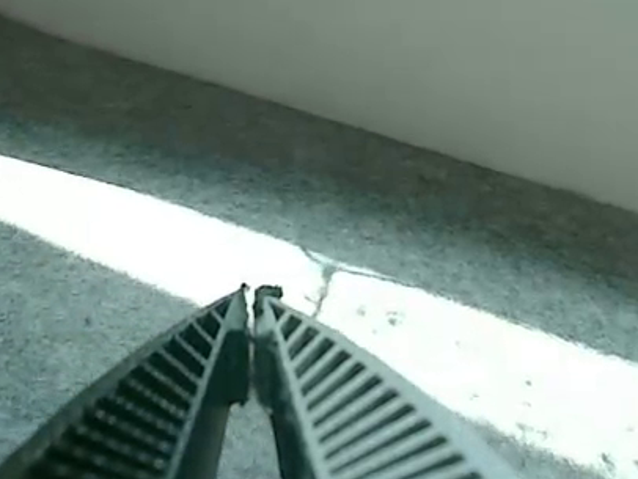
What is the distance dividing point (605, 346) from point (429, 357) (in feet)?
0.300

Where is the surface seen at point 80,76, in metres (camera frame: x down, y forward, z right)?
(-0.111, 0.472, -0.162)

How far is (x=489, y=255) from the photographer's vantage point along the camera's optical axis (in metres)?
0.390

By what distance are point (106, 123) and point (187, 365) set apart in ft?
1.138

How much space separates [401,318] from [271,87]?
223 millimetres

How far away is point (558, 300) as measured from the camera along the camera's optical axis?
369 millimetres

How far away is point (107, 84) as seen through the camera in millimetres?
470

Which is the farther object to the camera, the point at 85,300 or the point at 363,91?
the point at 363,91

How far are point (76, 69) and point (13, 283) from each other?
224 millimetres

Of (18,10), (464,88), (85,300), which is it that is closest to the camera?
(85,300)

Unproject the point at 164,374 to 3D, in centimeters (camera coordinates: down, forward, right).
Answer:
(2.0, 10.6, -2.3)

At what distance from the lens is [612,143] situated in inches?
17.46

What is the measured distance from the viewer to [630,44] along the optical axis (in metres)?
0.410

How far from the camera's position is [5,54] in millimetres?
477

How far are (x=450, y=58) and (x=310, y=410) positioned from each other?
38.0cm

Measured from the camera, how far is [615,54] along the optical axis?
1.362 ft

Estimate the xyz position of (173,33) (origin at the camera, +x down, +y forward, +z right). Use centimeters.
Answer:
(-14.6, 49.1, -10.3)

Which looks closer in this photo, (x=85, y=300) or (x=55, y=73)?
(x=85, y=300)

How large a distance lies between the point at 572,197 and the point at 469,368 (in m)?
0.192

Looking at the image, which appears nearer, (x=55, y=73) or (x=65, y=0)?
(x=55, y=73)

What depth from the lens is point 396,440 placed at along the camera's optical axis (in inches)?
3.60

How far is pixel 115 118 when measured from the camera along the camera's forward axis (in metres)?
0.436

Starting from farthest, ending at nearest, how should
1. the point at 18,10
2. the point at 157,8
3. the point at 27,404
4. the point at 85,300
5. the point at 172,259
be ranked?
the point at 18,10 → the point at 157,8 → the point at 172,259 → the point at 85,300 → the point at 27,404
